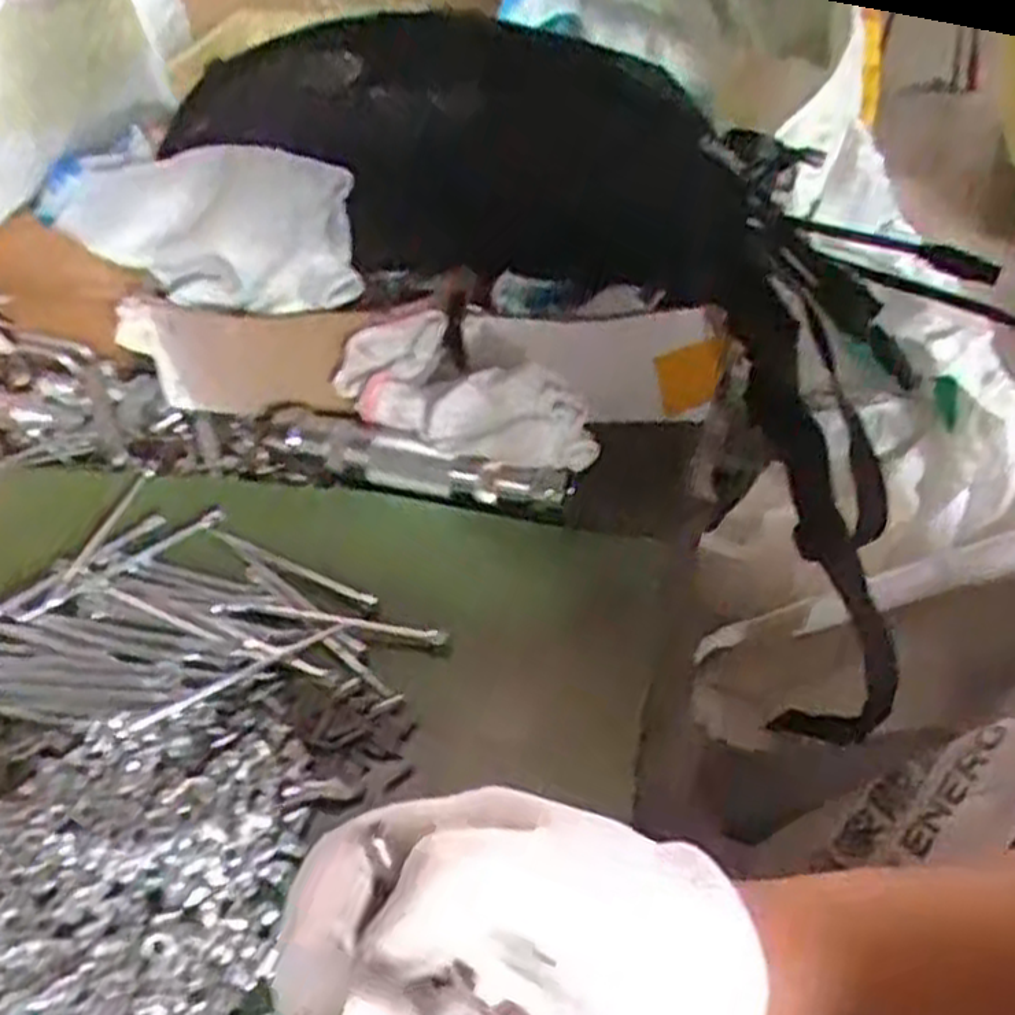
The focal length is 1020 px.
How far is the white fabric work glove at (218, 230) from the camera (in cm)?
46.0
